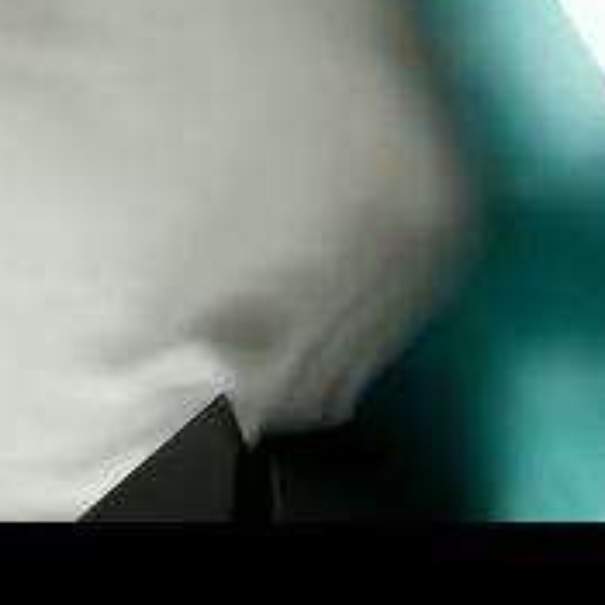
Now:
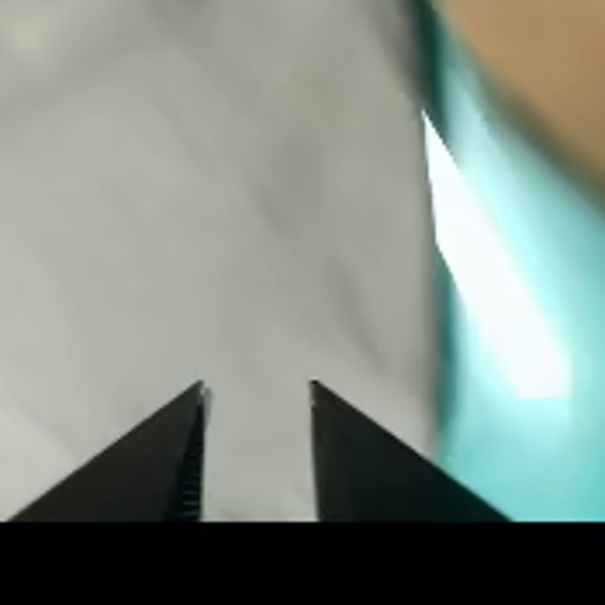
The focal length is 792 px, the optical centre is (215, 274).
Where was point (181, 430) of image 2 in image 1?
on the gripper
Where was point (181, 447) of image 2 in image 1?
on the gripper
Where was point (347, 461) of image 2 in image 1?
on the gripper
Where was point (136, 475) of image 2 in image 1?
on the gripper
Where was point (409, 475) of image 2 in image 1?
on the gripper
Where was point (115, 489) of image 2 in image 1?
on the gripper
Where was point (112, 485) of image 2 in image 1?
on the gripper
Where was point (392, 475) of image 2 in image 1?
on the gripper
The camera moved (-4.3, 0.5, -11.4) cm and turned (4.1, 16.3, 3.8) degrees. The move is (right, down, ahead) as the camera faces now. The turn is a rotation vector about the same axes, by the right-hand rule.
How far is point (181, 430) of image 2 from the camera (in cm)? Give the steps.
Same point in image 1: it moves with the camera, so can't triangulate
Estimated depth ≈ 16.5 cm
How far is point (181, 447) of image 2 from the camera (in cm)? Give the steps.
Same point in image 1: it moves with the camera, so can't triangulate
Estimated depth ≈ 16.3 cm
